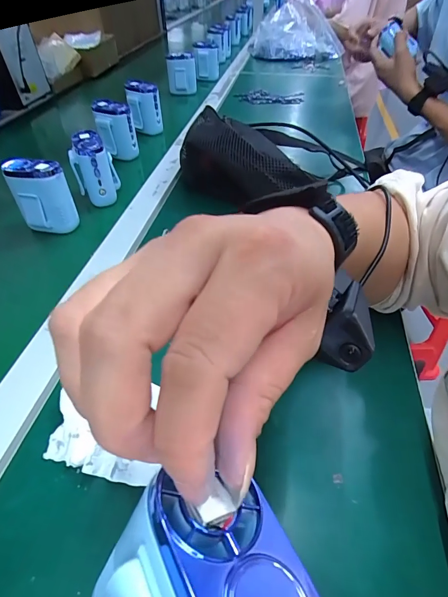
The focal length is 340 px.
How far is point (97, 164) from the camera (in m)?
0.456
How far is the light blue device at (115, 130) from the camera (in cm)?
58.3
